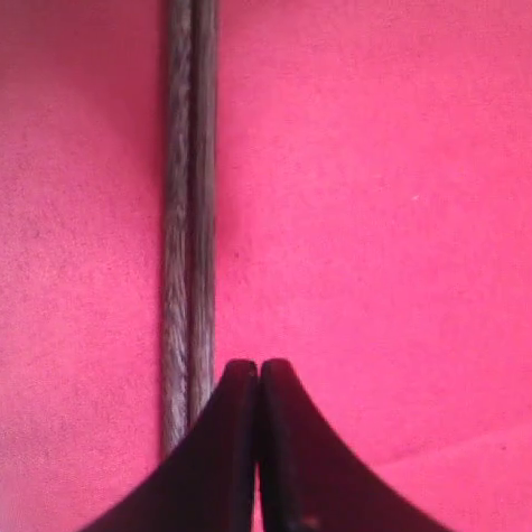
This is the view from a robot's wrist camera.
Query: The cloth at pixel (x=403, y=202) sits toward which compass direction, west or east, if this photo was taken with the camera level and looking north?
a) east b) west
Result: a)
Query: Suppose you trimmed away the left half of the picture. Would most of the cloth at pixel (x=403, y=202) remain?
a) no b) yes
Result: b)
